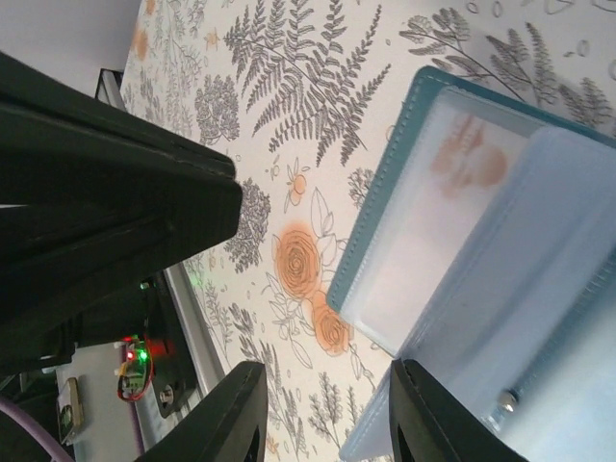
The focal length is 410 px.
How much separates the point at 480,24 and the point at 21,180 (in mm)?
149

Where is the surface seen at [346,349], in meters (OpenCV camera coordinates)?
(0.019, 0.058, 0.201)

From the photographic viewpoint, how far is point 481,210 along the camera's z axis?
0.13 metres

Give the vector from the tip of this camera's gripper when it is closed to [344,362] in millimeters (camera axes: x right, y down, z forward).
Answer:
(12, 30, 108)

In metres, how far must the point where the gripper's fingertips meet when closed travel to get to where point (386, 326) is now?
0.07

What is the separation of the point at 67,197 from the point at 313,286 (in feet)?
0.53

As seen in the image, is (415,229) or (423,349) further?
(415,229)

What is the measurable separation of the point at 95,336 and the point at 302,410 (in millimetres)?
201

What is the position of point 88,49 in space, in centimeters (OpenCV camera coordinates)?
(-26.1, -21.5, 49.9)

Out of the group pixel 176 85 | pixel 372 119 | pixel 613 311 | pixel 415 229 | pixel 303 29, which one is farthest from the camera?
pixel 176 85

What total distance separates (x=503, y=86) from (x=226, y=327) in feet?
0.76

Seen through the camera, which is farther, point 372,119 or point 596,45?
point 372,119

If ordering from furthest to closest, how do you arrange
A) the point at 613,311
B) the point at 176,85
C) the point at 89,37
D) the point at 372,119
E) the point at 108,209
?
the point at 89,37 > the point at 176,85 > the point at 372,119 > the point at 613,311 > the point at 108,209

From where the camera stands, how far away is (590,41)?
0.12 m

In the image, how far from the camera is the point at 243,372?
84 millimetres

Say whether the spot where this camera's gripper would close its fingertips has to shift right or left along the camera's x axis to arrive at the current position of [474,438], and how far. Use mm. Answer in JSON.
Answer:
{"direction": "right", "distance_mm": 18}

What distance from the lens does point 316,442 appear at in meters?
0.22

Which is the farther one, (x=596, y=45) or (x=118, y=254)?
(x=596, y=45)

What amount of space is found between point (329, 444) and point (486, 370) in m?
0.12

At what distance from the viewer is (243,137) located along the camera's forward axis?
0.27 m

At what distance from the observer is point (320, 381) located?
216 millimetres

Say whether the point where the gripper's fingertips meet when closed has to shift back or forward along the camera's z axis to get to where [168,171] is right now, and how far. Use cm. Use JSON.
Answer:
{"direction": "back", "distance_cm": 1.9}

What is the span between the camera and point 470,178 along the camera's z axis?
0.416 feet

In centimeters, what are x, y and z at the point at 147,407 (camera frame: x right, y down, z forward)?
(-15.6, 17.2, 40.6)

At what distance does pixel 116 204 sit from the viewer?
0.242 feet

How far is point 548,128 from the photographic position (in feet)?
0.34

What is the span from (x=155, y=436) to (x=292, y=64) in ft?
1.16
